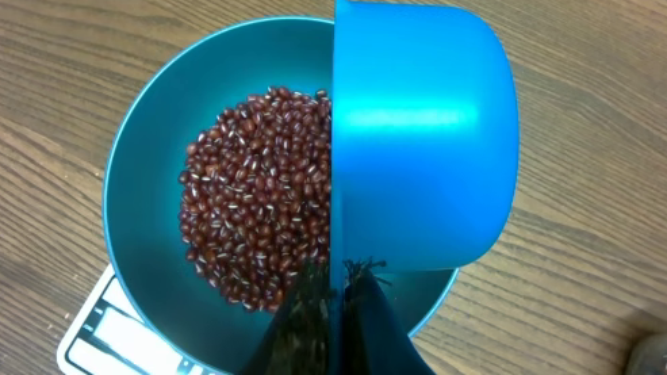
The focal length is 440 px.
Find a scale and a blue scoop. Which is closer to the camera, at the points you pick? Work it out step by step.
Scale: pixel (108, 347), depth: about 24.9 cm
Blue scoop: pixel (424, 91), depth: about 10.2 cm
Depths: 10.2 < 24.9
Closer to the camera: blue scoop
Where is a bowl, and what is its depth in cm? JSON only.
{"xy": [267, 52], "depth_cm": 23.3}
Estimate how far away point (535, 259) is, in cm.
30.1
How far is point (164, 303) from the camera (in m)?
0.197
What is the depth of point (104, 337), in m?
0.250
